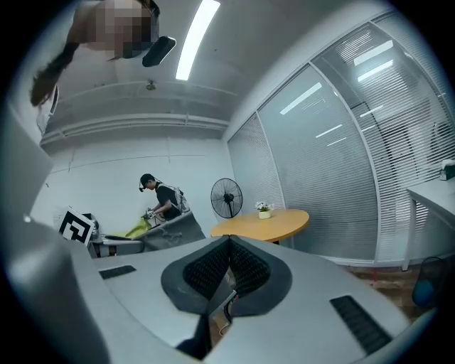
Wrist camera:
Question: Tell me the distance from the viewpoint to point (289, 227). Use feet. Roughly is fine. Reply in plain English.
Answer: It's 2 ft away.

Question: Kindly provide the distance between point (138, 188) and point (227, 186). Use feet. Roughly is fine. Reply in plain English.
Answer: ~6 ft

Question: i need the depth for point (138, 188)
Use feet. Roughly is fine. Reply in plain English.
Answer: Estimated at 5 ft.

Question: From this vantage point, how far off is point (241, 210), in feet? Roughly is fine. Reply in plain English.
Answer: I'd say 7 ft.

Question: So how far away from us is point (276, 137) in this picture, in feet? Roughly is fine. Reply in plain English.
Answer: Looks like 5 ft.

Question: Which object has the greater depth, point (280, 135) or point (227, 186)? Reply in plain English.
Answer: I'd go with point (227, 186).

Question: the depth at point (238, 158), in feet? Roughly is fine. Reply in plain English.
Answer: Roughly 7 ft from the viewpoint.

